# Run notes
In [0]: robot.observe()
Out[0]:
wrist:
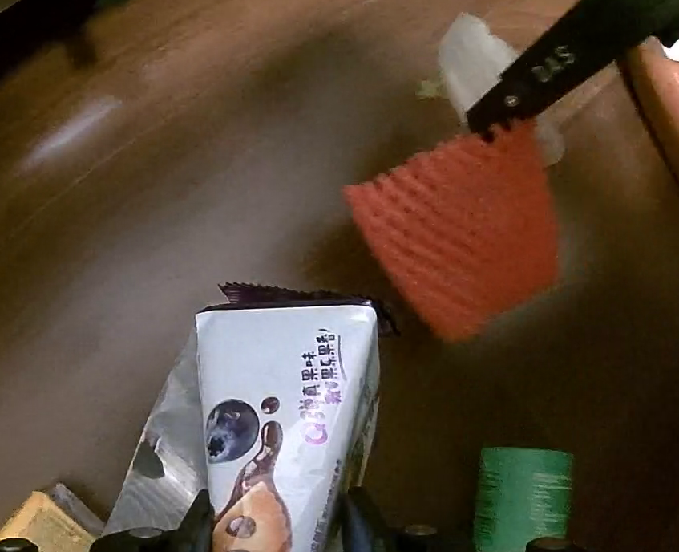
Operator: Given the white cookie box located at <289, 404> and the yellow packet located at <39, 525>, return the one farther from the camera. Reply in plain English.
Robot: My answer is the yellow packet.
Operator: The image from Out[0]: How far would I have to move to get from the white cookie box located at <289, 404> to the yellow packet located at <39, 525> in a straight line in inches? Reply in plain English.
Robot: About 5 in.
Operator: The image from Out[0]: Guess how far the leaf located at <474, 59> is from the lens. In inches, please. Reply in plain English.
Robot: Estimated at 10 in.
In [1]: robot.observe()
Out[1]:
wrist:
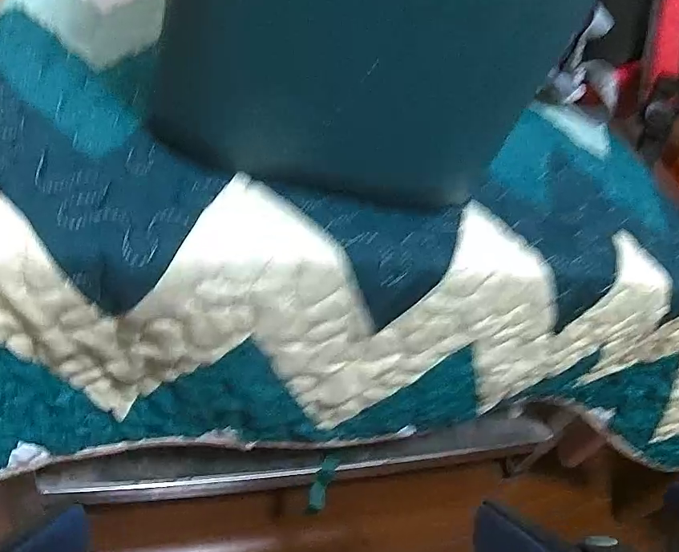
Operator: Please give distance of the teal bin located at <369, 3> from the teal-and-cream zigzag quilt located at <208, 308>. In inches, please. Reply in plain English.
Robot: My estimate is 6 in.
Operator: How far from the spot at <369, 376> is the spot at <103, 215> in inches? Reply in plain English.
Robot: Around 7 in, point to point.
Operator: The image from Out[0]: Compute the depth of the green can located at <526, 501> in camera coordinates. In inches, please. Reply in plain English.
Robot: I'd say 10 in.
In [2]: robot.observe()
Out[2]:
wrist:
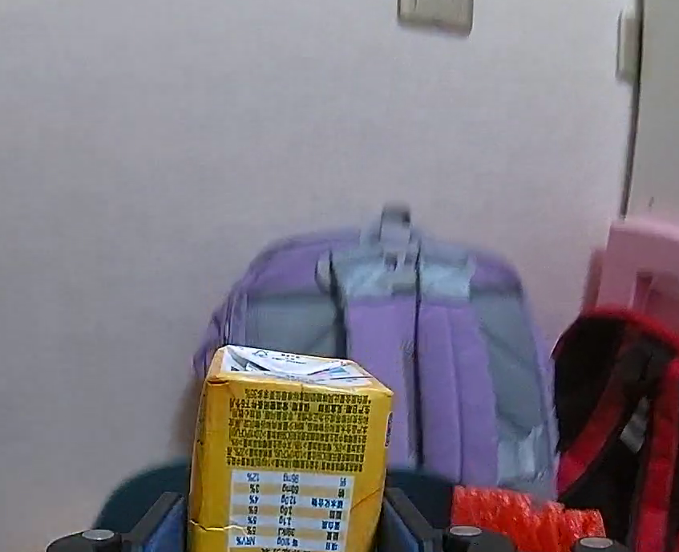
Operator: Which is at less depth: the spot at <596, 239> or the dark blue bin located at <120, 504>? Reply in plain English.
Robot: The dark blue bin located at <120, 504> is closest.
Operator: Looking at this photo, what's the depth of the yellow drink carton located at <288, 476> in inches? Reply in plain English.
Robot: It's roughly 5 in from the lens.
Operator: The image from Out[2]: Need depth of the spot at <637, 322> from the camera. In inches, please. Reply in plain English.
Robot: Close to 23 in.
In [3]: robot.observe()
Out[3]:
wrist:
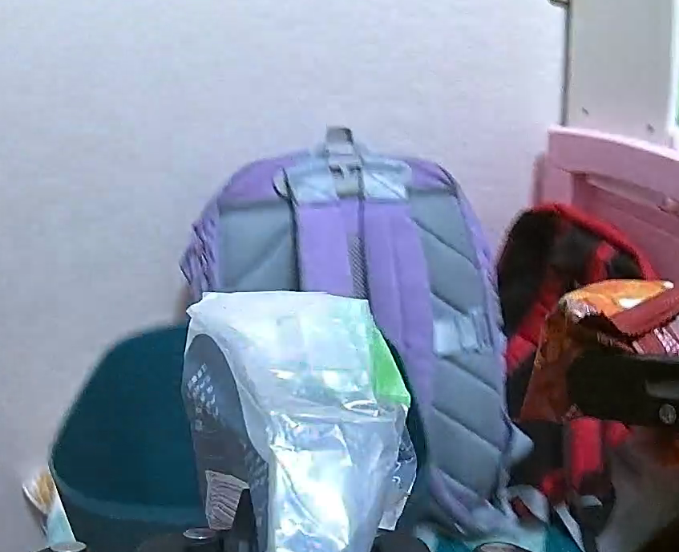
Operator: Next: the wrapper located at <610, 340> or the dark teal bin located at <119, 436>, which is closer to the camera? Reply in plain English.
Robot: It looks like the wrapper is nearer.
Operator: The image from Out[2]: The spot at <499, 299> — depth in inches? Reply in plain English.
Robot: The depth is 22 in.
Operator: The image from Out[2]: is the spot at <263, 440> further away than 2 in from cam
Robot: yes
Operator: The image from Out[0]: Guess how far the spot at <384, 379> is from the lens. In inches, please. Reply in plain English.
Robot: Close to 12 in.
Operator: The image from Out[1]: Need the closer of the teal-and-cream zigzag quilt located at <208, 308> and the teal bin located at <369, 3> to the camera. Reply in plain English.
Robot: The teal bin is nearer the lens.
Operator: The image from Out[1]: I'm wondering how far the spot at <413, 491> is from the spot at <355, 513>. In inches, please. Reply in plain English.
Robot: Straight line: 3 in.
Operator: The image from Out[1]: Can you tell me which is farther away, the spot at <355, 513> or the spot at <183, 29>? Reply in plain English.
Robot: Farther: the spot at <355, 513>
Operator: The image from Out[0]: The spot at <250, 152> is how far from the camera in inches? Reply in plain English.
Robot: It's 12 in away.
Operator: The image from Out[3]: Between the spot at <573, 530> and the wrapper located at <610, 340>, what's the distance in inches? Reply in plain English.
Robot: Straight line: 23 in.
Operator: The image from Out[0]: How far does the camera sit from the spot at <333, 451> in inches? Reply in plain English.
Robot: Roughly 5 in from the viewpoint.
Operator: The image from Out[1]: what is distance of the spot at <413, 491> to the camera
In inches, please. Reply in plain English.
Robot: It's roughly 26 in from the lens.
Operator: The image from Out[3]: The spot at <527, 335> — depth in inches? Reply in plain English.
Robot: Estimated at 28 in.
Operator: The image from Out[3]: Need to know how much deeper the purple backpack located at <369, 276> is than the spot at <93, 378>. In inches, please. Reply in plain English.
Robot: My estimate is 9 in.
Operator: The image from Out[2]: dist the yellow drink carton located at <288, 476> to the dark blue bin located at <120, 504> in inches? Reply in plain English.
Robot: ~9 in
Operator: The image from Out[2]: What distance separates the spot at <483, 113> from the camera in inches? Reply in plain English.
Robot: Looks like 24 in.
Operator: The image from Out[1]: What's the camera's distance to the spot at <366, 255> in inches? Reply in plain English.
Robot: Approximately 12 in.
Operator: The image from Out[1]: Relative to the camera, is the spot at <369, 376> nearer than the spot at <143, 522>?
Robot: yes
